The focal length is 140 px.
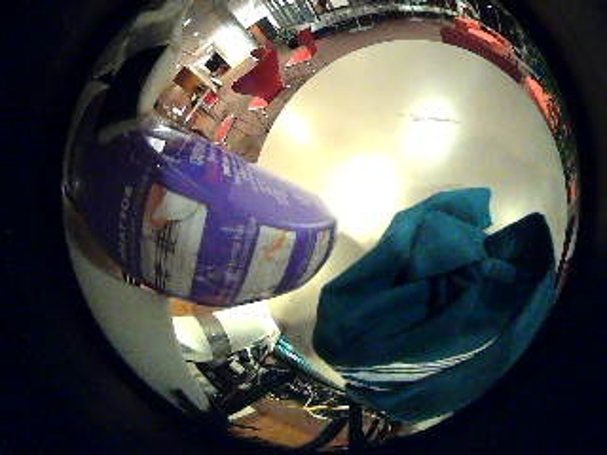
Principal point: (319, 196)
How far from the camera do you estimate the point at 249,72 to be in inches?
32.89

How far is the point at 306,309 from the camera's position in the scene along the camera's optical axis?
0.168m

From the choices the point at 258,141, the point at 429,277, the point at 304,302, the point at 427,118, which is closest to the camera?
the point at 429,277

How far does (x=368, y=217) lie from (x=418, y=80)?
1.126ft

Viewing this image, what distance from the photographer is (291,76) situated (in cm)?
194.7

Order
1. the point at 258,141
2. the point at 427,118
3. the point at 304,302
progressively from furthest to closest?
the point at 258,141, the point at 427,118, the point at 304,302

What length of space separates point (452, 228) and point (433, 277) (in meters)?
0.047

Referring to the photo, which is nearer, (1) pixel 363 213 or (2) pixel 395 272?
(2) pixel 395 272

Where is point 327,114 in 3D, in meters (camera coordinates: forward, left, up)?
(0.294, -0.006, 0.164)

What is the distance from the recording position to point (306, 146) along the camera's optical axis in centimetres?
28.0

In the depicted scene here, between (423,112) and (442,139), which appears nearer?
(442,139)

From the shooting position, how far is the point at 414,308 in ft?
0.224

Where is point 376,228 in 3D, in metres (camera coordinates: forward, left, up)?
(0.178, -0.068, -0.051)

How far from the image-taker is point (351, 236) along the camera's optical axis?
0.612 feet

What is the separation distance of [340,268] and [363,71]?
464 millimetres

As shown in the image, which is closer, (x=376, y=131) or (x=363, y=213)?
(x=363, y=213)

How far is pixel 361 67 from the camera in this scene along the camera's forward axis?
327 mm

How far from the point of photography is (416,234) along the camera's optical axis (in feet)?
0.357

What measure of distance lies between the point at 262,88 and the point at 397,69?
1.208 metres

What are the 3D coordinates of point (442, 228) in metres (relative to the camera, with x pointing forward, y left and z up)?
(0.099, -0.102, -0.034)

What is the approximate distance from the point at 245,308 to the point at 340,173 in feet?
1.170

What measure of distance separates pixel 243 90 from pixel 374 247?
4.589 feet

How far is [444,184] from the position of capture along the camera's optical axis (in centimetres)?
16.4
